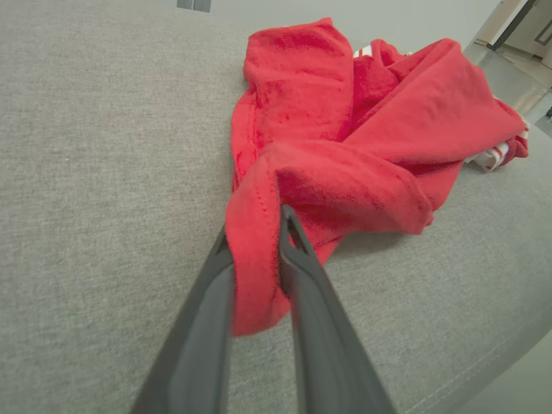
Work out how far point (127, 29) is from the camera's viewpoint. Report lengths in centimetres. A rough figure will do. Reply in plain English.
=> Along the camera's viewing axis, point (127, 29) is 25 centimetres out.
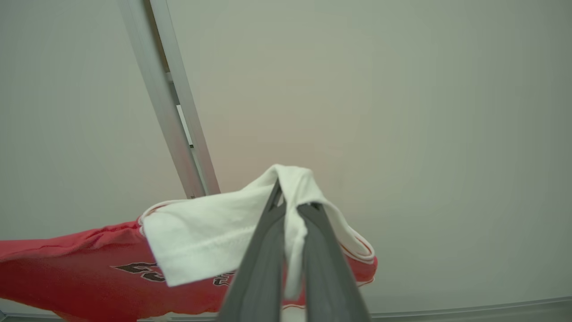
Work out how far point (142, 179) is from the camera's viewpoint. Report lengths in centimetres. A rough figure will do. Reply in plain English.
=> Along the camera's viewing axis, point (142, 179) is 49 centimetres out.
